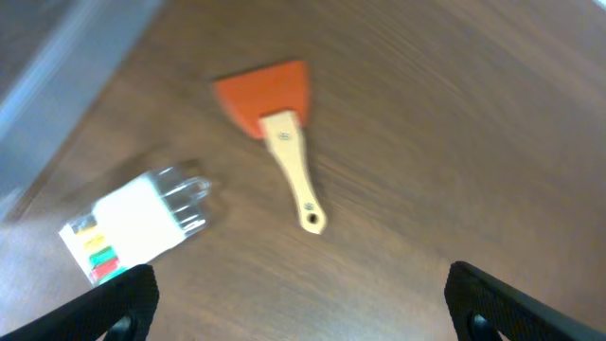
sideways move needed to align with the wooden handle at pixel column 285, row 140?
1.9 centimeters left
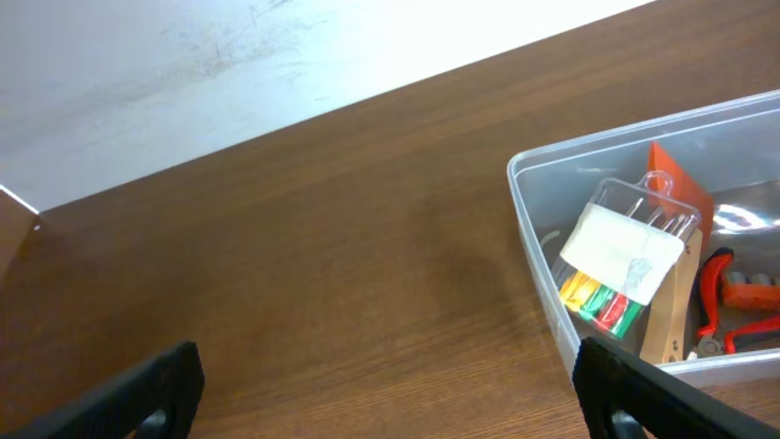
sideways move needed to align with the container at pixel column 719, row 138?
27.0 centimeters right
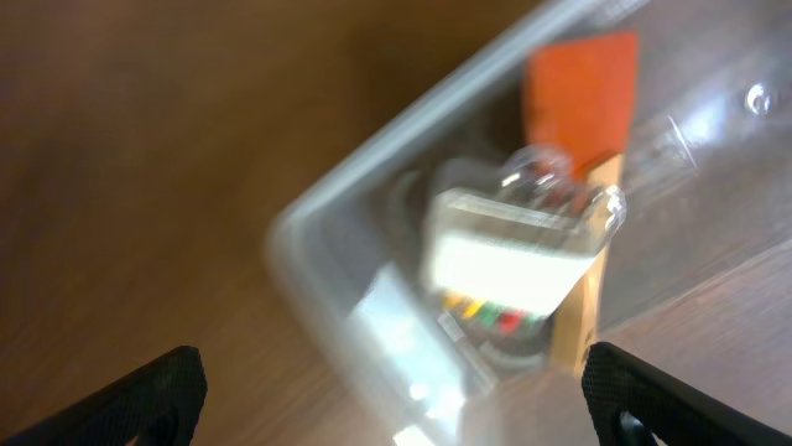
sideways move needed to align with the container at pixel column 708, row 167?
16.6 centimeters right
